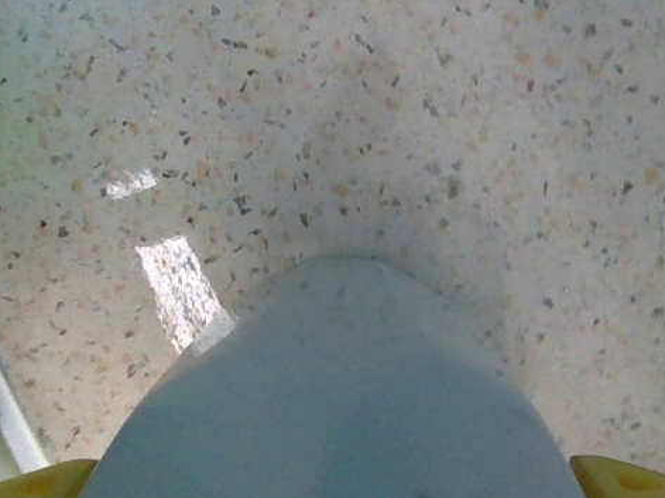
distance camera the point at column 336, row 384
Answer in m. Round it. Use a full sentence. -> The camera sees the point at column 336, row 384 at a depth of 0.07 metres.
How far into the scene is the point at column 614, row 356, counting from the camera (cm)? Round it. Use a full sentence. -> The point at column 614, row 356 has a depth from the camera of 15 centimetres.
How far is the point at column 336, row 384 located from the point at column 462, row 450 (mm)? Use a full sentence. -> Between the point at column 336, row 384 and the point at column 462, row 450, the distance is 18 millimetres.
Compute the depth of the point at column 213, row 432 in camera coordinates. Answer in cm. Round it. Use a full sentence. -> Seen from the camera, the point at column 213, row 432 lies at a depth of 7 centimetres.
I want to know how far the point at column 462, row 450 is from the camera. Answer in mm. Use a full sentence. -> The depth of the point at column 462, row 450 is 64 millimetres.
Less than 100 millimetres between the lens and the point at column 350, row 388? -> yep
